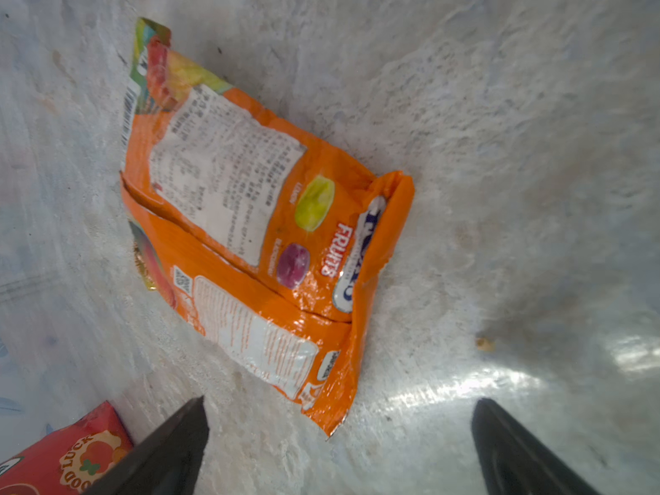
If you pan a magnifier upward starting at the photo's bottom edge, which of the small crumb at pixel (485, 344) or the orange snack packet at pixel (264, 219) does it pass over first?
The small crumb
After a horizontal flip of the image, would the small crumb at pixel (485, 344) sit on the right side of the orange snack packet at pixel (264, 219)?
No
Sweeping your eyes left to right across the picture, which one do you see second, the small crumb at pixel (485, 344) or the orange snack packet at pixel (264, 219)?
The small crumb
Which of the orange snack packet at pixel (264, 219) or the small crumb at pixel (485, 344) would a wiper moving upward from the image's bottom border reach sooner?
The small crumb
